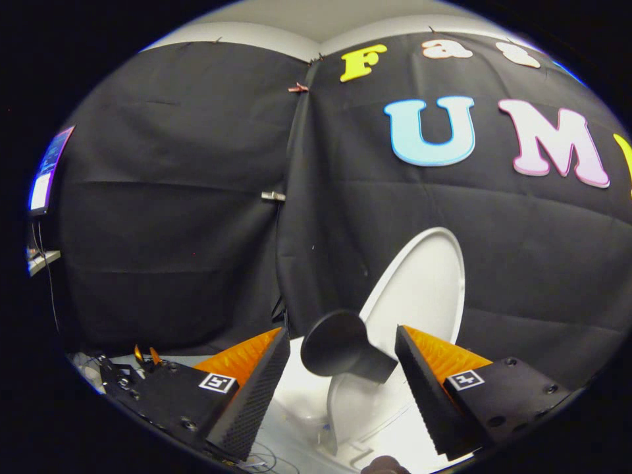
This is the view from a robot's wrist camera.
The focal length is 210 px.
foreground pick, the spot at (211, 268) vs the spot at (395, 124) = spot at (395, 124)
the spot at (410, 137) camera range (cm) = 55.3
the spot at (263, 168) distance from lens (cm) = 80.4
sensor-to-spot at (442, 135) distance (cm) = 48.0
depth at the spot at (392, 187) (cm) = 63.8
